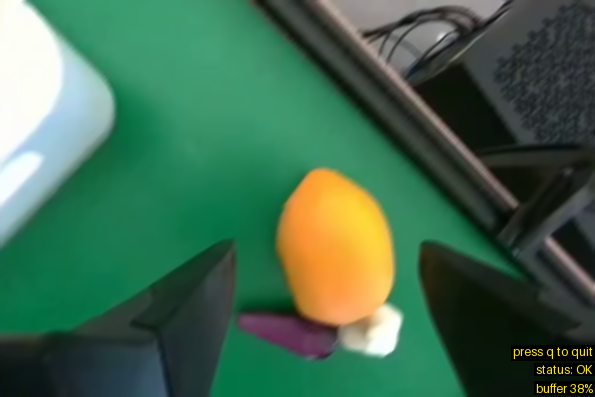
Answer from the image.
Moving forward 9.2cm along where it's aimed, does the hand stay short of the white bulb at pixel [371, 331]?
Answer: No
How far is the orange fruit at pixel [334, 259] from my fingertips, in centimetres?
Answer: 5.0cm
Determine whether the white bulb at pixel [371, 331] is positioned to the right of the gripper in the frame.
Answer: Yes
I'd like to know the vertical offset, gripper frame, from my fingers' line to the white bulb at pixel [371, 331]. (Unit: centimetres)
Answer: Down by 7.1cm
